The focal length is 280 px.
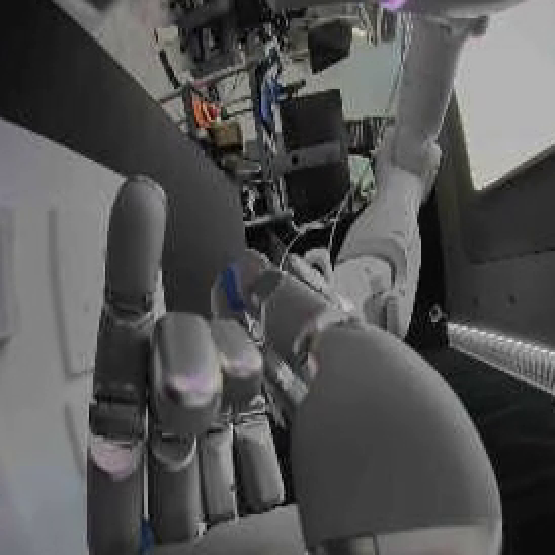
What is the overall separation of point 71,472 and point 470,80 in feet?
9.764

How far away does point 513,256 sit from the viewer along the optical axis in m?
1.708

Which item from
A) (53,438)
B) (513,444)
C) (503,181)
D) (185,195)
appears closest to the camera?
(53,438)

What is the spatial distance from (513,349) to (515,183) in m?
1.110

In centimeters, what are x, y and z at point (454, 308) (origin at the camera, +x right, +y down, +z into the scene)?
(208.3, 21.3, 283.1)

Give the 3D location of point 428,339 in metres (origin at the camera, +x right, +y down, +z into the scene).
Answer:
(1.844, 0.541, 3.006)

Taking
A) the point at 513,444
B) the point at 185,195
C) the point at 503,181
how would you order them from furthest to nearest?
the point at 503,181 → the point at 513,444 → the point at 185,195

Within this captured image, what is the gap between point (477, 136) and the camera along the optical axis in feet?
6.506

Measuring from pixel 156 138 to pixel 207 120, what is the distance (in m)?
1.293

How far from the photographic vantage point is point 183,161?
461 mm

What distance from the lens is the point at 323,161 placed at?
126.7 centimetres

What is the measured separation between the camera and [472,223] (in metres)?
2.256

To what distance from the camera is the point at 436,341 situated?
299.2 centimetres

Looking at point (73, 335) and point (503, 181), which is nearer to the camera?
point (73, 335)

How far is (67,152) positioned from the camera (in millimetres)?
206

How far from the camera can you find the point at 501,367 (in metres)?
1.974

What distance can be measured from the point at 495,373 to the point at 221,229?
2.666 meters

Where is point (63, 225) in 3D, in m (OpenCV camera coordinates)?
(-0.179, -0.044, 0.194)

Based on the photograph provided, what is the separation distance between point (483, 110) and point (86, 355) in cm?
276.0

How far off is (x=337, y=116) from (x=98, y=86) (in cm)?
122.7

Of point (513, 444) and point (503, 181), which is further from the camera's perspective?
point (503, 181)

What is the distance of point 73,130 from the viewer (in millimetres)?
216
